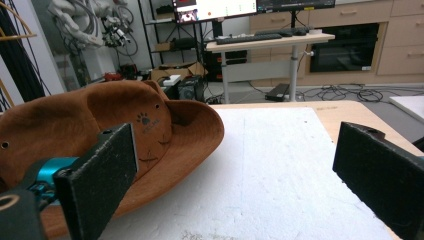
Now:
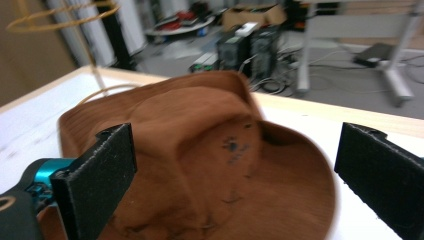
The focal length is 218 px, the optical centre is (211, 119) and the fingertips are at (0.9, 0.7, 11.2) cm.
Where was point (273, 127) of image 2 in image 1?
[178, 105]
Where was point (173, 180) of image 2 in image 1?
[86, 121]
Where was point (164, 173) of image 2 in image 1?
[79, 126]
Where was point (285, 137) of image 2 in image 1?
[189, 112]
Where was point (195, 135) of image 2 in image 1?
[105, 95]
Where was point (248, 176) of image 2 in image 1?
[162, 142]
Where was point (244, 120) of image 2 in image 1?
[153, 100]
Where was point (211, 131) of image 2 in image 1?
[124, 105]
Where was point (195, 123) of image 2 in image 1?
[104, 86]
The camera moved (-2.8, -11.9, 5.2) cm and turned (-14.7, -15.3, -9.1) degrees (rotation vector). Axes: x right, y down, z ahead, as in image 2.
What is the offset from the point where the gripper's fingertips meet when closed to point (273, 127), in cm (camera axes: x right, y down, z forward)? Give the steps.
Same point in image 1: (178, 105)
Lens distortion: small
Without the rotation = (178, 105) rotated by (14.7, 15.3, 9.1) degrees = (244, 46)
Shift in y = 46 - 127 = -81 px
Pixels from centre = 46 - 119 = -73 px
Depth = (focal length * move down - pixels from centre * move ahead) / shift = (218 * (-11.9) - (-73) * 5.2) / (-81) = (-2594.2 - (-379.6)) / (-81) = -2214.6 / (-81) = 27.3 cm
Right of the camera = (x - centre x) * depth / focal length = (273 - 211) * 27.3 / 218 = 7.8 cm
Down from the camera = (y - centre y) * depth / focal length = (127 - 119) * 27.3 / 218 = 1.0 cm
Offset = (right, down, depth) - fingertips = (7.8, 1.0, 27.3) - (0.9, 0.7, 11.2) = (6.9, 0.3, 16.1) cm
If I closed now, would that point be between the fingertips? no
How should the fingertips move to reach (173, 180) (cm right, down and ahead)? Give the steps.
Same point in image 1: (86, 121)
Lens distortion: small
Without the rotation = (86, 121) rotated by (14.7, 15.3, 9.1) degrees = (157, 52)
Shift in y = 52 - 180 = -128 px
Pixels from centre = 52 - 119 = -67 px
Depth = (focal length * move down - pixels from centre * move ahead) / shift = (218 * (-11.9) - (-67) * 5.2) / (-128) = (-2594.2 - (-348.4)) / (-128) = -2245.8 / (-128) = 17.5 cm
Right of the camera = (x - centre x) * depth / focal length = (173 - 211) * 17.5 / 218 = -3.1 cm
Down from the camera = (y - centre y) * depth / focal length = (180 - 119) * 17.5 / 218 = 4.9 cm
Offset = (right, down, depth) - fingertips = (-3.1, 4.9, 17.5) - (0.9, 0.7, 11.2) = (-4.0, 4.2, 6.3) cm
If I closed now, would that point be between the fingertips? no
